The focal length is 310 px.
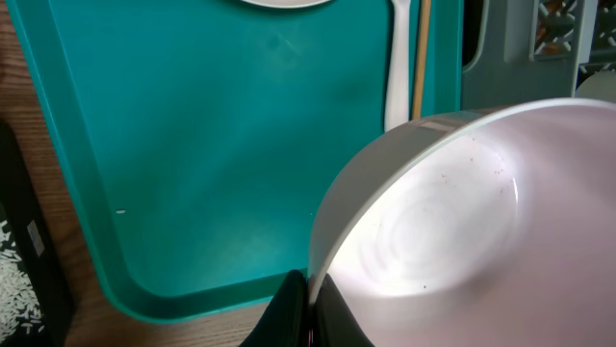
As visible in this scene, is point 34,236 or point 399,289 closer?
point 399,289

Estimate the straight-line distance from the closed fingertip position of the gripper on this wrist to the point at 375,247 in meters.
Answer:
0.04

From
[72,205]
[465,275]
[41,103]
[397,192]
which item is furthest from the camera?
[72,205]

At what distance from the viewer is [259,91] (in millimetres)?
234

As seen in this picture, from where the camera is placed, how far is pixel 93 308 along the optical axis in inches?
9.77

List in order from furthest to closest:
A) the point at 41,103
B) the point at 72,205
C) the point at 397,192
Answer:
the point at 72,205 > the point at 41,103 > the point at 397,192

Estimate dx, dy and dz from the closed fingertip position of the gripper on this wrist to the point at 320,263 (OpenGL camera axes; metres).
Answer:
(0.004, 0.012, 0.020)

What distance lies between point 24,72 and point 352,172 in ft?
0.75

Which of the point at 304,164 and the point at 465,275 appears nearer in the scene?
the point at 465,275

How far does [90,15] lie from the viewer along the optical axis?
19.7 cm

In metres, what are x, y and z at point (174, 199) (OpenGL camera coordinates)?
(-0.103, -0.019, -0.239)

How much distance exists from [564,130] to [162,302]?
28.1cm

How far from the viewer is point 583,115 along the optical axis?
0.263ft

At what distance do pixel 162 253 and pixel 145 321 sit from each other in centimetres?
5.3

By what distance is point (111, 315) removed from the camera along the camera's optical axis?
0.25 metres

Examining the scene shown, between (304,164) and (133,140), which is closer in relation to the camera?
(133,140)

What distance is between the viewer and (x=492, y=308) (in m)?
0.13

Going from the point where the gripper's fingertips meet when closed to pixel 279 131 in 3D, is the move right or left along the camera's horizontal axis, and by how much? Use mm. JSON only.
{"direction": "left", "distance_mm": 22}

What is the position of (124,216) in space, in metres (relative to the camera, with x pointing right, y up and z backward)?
(-0.138, -0.031, -0.233)

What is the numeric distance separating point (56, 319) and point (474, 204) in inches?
10.60

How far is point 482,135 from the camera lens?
0.365 ft

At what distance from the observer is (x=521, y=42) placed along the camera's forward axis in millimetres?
213

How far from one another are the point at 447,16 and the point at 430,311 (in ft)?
0.74

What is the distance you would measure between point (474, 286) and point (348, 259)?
0.06 metres

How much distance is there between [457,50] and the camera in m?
0.25

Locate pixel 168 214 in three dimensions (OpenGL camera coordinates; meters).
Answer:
(-0.108, -0.031, -0.241)

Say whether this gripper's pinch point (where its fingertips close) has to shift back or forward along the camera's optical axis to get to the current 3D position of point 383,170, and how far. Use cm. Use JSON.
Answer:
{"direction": "back", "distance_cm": 2.1}
